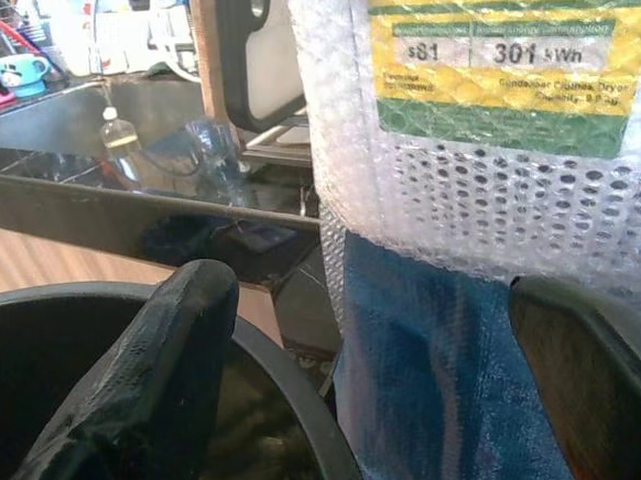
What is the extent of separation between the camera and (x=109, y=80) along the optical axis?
1017mm

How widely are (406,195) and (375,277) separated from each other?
0.084 metres

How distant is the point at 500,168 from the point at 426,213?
4.0 centimetres

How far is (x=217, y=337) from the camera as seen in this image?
0.275ft

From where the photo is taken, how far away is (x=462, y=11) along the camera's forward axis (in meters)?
0.124

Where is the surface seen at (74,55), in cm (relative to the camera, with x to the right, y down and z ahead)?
(-58.8, -44.2, 107.0)

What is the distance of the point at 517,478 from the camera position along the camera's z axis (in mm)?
242

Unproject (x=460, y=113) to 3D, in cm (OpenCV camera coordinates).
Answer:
(4.7, -4.2, 14.5)

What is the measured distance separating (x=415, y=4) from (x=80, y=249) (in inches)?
24.37

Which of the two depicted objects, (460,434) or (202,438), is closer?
(202,438)

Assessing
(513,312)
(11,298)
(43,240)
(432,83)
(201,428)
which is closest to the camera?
(201,428)

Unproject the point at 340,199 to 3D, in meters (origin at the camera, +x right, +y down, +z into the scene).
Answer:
(0.010, -0.020, 0.221)

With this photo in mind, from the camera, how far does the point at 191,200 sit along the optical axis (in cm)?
45.6

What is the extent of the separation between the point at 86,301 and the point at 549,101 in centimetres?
19.1

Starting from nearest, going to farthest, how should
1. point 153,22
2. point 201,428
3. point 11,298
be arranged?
point 201,428 < point 11,298 < point 153,22

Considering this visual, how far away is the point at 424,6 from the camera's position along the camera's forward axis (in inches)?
5.08

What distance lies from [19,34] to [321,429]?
4.154ft

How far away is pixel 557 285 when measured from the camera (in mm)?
84

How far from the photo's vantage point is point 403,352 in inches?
10.67

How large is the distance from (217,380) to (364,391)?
0.253 m

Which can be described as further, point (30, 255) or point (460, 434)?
point (30, 255)

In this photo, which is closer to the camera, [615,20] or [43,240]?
[615,20]

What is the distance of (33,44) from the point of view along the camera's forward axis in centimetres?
106.2
